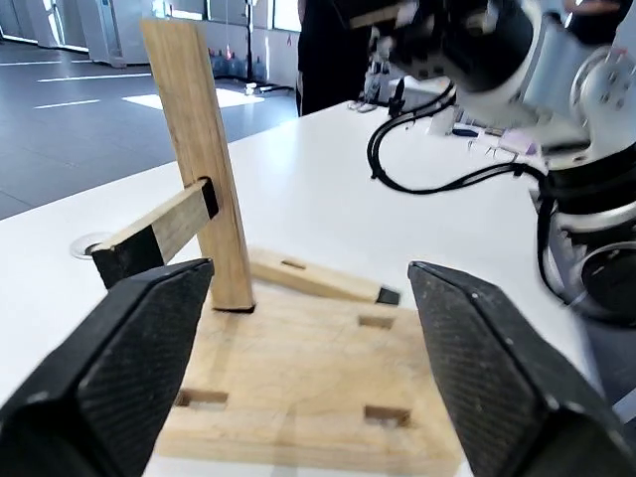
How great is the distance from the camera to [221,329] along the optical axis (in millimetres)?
262

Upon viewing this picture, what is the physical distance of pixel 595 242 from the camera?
22.6 centimetres

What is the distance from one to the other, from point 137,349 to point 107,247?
0.07 meters

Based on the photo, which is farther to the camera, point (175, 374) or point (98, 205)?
point (98, 205)

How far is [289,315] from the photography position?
286 mm

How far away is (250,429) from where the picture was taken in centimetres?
20.1

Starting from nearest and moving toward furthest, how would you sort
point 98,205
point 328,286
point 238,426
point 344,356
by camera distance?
point 238,426, point 344,356, point 328,286, point 98,205

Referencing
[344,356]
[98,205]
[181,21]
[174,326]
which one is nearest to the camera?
[174,326]

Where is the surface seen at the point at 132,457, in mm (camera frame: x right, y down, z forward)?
(-36, 40, 59)

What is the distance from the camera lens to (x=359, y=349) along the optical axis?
0.26 meters

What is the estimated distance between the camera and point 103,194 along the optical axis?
0.46m

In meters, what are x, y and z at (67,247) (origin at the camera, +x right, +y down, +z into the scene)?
(-0.295, -0.007, 0.356)

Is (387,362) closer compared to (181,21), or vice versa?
(181,21)

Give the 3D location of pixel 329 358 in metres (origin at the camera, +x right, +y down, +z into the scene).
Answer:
(0.010, 0.088, 0.253)

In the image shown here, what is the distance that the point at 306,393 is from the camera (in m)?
0.23

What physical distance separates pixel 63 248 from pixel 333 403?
0.36m

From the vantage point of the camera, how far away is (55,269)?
32.6cm

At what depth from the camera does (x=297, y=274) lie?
0.35 m

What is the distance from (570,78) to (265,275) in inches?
12.25

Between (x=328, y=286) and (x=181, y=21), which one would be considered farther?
(x=328, y=286)

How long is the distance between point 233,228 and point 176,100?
90mm

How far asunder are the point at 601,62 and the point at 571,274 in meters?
0.15

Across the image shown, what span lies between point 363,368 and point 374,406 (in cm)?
3.2
